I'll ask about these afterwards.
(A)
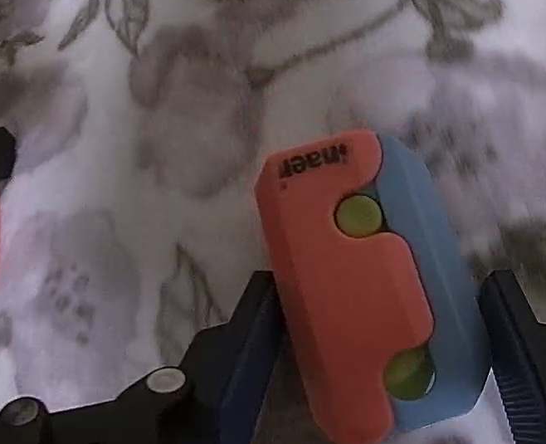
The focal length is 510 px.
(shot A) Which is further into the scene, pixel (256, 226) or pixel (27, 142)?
Pixel (27, 142).
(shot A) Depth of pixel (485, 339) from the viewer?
Around 98mm.
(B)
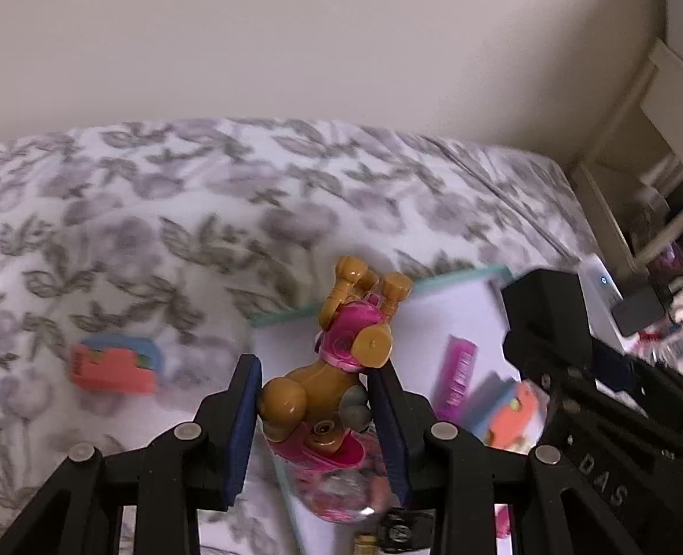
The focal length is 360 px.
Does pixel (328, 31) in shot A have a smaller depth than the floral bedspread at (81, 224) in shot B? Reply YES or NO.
YES.
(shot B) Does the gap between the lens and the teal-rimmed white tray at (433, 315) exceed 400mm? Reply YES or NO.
NO.
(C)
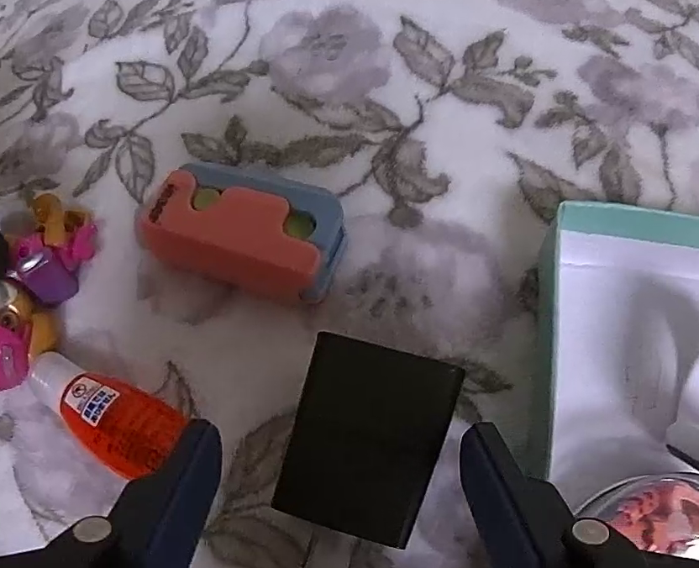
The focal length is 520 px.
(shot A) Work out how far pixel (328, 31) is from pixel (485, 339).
Around 103mm.
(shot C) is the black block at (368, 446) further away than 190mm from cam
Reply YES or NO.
NO.
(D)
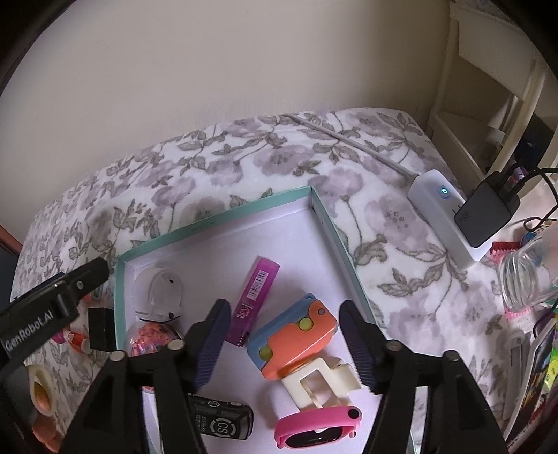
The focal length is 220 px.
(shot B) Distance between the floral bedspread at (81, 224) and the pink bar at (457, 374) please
Around 364mm.
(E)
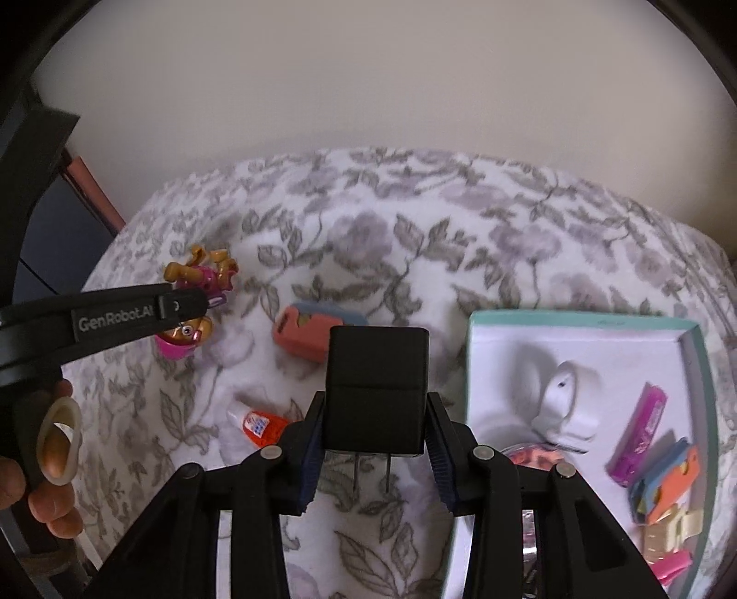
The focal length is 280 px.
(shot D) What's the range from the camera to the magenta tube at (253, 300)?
Around 175mm.
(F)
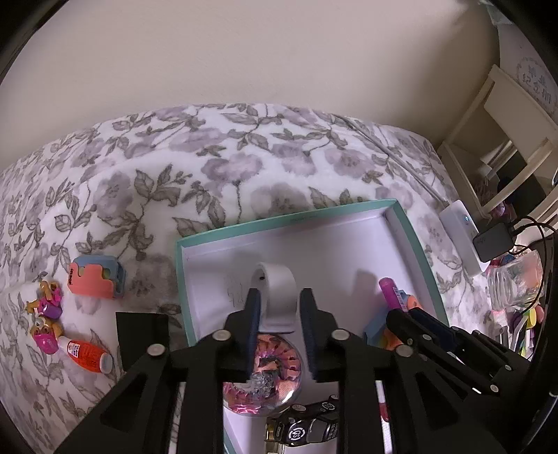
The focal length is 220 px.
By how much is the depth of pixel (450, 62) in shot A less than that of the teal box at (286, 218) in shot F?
52mm.
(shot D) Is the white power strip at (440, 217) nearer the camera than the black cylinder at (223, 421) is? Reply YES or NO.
NO.
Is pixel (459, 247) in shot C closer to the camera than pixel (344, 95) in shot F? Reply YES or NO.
YES.
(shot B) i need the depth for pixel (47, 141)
Around 320mm.
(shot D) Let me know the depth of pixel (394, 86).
Around 284mm.
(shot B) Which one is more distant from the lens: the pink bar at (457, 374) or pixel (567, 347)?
The pink bar at (457, 374).
